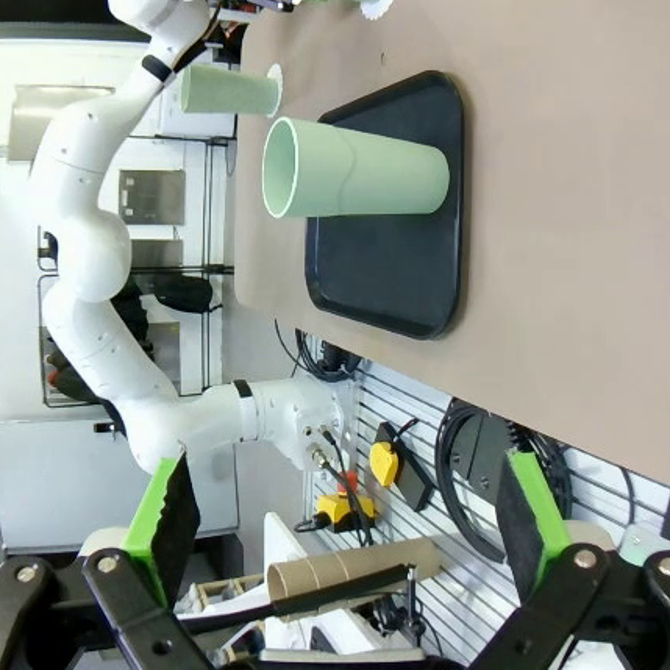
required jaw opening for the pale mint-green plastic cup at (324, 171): 7.3 cm
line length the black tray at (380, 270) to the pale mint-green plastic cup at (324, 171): 21.0 cm
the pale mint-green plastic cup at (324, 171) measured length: 17.1 cm
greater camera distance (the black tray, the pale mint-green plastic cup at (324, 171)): the black tray
